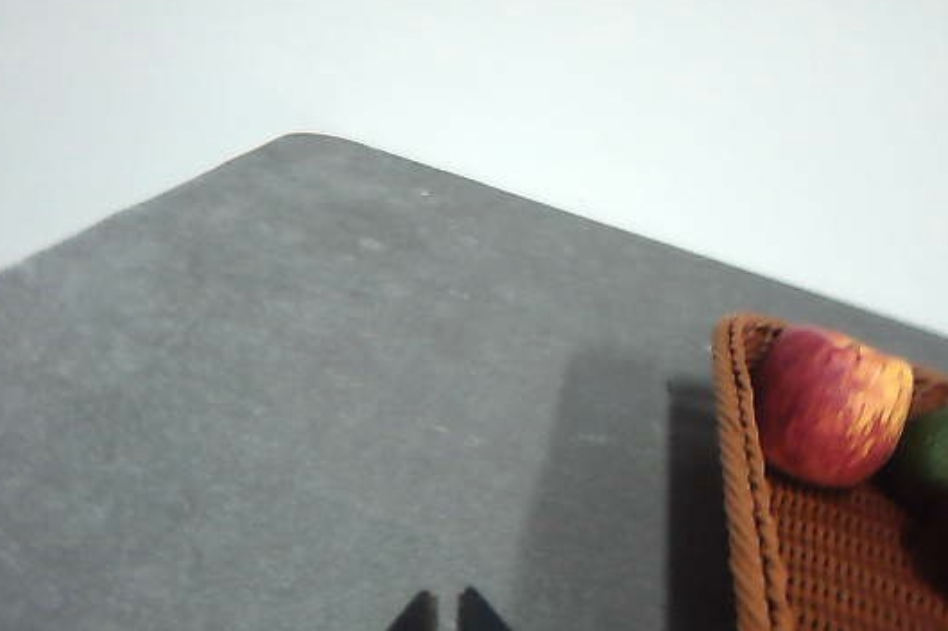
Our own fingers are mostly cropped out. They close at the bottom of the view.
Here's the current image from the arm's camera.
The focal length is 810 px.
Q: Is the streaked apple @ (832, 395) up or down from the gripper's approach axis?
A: down
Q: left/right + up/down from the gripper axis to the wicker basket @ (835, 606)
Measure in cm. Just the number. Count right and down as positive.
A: [15.4, 11.4]
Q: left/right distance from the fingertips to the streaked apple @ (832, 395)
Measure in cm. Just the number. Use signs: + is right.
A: 17.0
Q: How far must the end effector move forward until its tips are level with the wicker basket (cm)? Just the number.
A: 17.5
